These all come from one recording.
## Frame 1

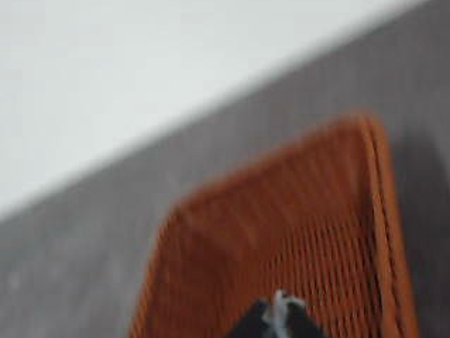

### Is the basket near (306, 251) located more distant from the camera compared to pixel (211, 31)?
Nope

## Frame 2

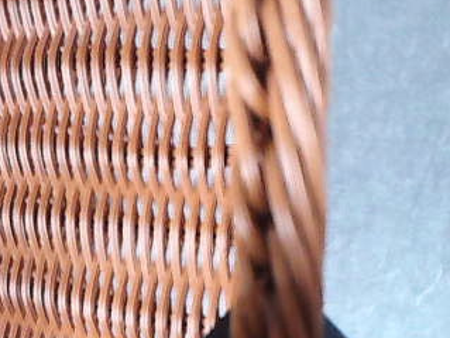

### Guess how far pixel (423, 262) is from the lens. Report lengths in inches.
It's about 13.4 in away.

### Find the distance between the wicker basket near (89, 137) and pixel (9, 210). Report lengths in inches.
approx 1.7 in

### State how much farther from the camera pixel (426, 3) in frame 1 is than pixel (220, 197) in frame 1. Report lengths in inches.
by 6.9 in

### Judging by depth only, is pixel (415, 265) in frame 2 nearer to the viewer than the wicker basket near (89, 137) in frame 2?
Nope

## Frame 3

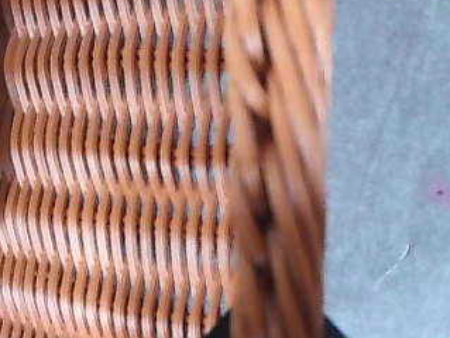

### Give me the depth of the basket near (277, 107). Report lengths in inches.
Its depth is about 3.5 in.

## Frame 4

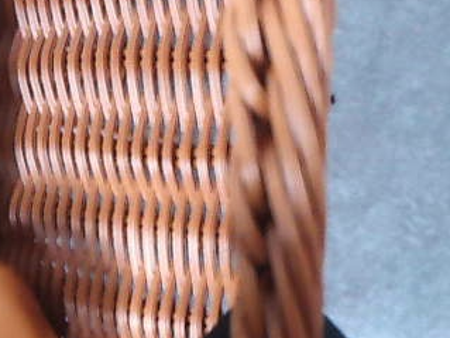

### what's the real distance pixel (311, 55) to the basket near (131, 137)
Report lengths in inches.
Close to 4.0 in.

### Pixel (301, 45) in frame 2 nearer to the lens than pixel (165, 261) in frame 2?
Yep

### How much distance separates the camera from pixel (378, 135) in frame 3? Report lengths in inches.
It's roughly 9.8 in from the lens.

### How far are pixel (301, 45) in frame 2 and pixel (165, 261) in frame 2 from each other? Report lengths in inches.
approx 4.0 in

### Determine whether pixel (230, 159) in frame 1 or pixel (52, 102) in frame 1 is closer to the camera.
Should be pixel (230, 159) in frame 1.

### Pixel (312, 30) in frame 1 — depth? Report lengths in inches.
28.8 in or so.

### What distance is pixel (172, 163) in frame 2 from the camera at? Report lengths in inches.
The camera is 6.9 in from pixel (172, 163) in frame 2.

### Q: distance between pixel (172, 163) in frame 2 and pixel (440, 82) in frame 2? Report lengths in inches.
~8.9 in

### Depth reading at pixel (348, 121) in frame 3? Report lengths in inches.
9.9 in.

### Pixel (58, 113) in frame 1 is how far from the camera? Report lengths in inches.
Pixel (58, 113) in frame 1 sits about 33.1 in away.

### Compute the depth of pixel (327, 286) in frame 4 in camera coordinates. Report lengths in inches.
It's 10.7 in away.

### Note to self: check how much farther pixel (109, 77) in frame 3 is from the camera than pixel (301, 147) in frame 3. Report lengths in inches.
3.8 in, approximately.

